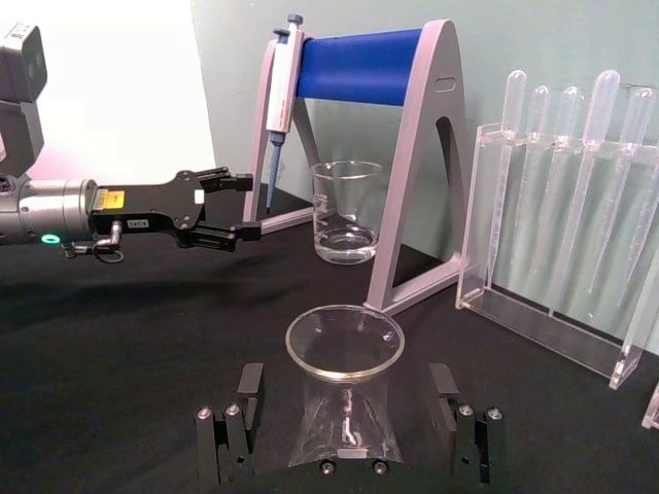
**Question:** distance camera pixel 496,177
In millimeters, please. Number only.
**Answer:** 377

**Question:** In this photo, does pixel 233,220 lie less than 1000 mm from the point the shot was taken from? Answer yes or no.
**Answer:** yes

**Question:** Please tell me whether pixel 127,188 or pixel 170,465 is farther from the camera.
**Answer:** pixel 127,188

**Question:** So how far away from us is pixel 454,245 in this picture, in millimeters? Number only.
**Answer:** 507

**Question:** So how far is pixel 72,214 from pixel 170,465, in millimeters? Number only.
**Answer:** 219

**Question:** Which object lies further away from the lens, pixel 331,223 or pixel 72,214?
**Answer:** pixel 331,223

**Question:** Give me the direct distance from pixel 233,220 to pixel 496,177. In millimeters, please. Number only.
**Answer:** 434

